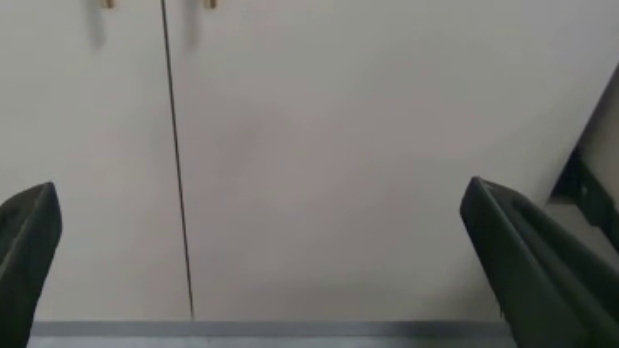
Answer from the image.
the cabinet doors @ (183, 96) z-depth: 511 mm
the surface at (340, 133) z-depth: 564 mm
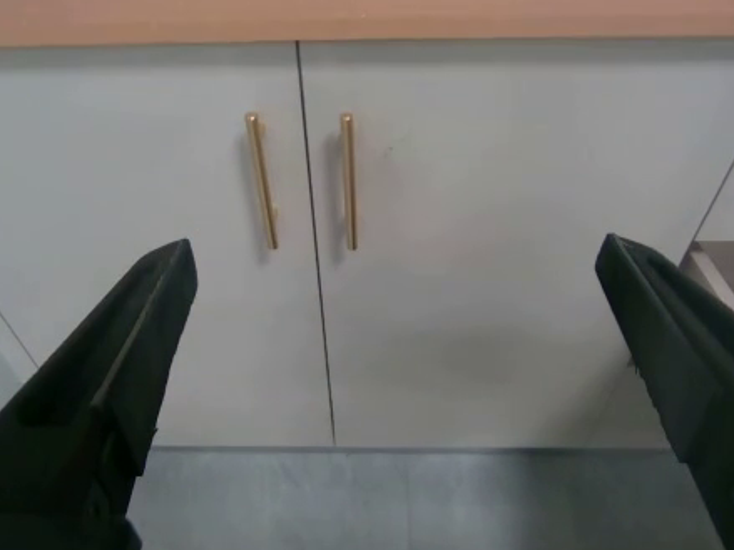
the cabinet doors @ (497, 259) z-depth: 609 mm
the surface at (589, 283) z-depth: 637 mm
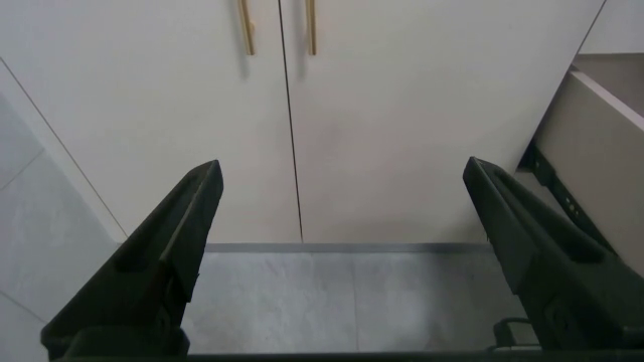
the cabinet doors @ (292, 101) z-depth: 506 mm
the surface at (384, 208) z-depth: 687 mm
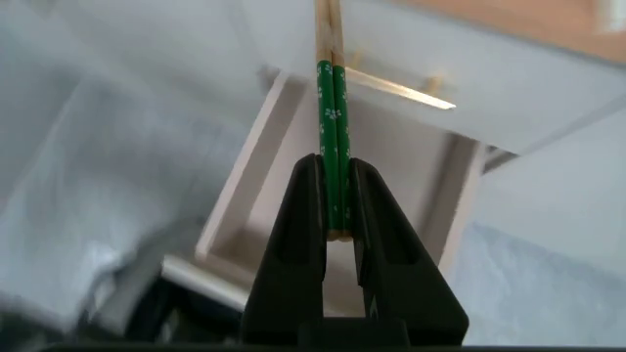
the surface at (106, 65) z-depth: 802 mm
the chopsticks @ (331, 108) z-depth: 138 mm
